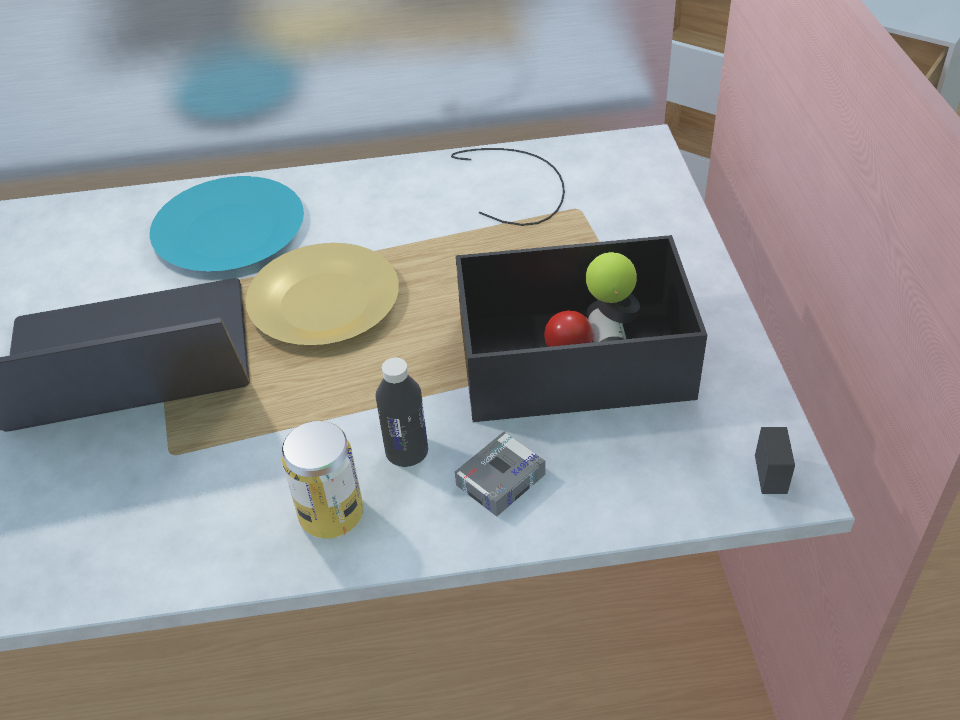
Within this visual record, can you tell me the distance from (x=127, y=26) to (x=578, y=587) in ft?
4.476

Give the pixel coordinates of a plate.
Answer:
(322,293)

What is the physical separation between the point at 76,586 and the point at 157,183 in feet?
2.640

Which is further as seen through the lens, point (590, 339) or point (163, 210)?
point (163, 210)

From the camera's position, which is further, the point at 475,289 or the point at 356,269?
the point at 356,269

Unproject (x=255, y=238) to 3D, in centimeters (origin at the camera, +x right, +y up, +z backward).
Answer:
(-35.8, 19.4, -166.1)

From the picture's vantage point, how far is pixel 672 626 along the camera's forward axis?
6.894 feet

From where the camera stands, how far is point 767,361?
142.6 cm

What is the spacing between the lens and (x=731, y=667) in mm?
2033

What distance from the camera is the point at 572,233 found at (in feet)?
5.380

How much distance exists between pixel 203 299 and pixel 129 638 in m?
0.936

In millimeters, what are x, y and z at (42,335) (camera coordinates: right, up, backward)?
(-634, 36, -1512)

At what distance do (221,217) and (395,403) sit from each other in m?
0.628

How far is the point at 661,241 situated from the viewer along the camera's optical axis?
1436 mm

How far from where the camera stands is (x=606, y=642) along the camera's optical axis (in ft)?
6.834

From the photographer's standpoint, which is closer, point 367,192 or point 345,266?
point 345,266

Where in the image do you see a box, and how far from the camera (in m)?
(774, 460), 1.234 m

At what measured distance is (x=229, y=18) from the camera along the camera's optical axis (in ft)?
5.423

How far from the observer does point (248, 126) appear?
1793 millimetres
